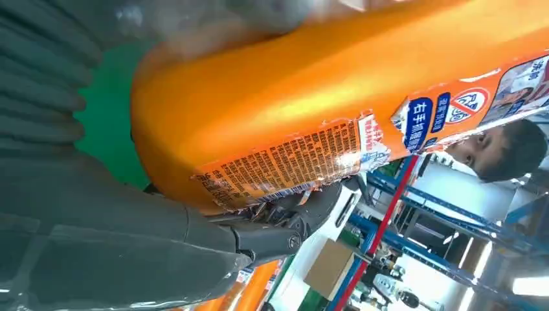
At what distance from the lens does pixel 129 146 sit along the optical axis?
0.276 m

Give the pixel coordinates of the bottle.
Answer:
(311, 97)

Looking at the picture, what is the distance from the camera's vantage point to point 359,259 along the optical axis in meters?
2.429

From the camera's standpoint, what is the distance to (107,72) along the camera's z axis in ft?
0.762

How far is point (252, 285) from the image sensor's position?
0.534 metres

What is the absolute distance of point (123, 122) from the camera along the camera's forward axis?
260mm

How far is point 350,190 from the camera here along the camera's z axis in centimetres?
123.1
